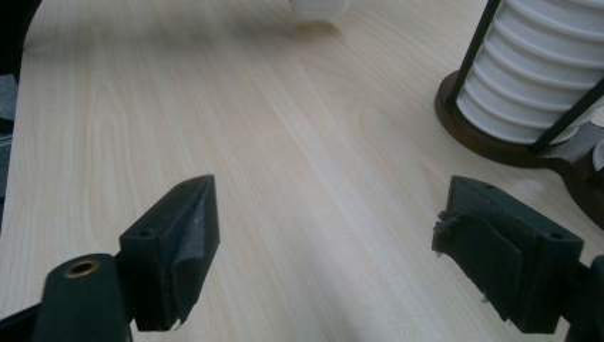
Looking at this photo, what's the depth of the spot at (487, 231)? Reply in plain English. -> From the viewpoint of this photo, the spot at (487, 231) is 7.6 cm away.
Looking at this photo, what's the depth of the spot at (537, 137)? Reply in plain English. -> From the viewpoint of this photo, the spot at (537, 137) is 20.3 cm away.
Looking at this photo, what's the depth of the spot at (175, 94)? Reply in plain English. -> From the viewpoint of this photo, the spot at (175, 94) is 26.2 cm away.
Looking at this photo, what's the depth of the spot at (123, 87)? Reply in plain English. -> From the viewpoint of this photo, the spot at (123, 87) is 26.8 cm away.
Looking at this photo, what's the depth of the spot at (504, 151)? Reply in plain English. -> From the viewpoint of this photo, the spot at (504, 151) is 20.8 cm away.
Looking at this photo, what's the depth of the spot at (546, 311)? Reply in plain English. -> From the viewpoint of this photo, the spot at (546, 311) is 6.6 cm away.
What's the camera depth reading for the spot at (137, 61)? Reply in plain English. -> Along the camera's viewing axis, the spot at (137, 61) is 29.2 cm out.
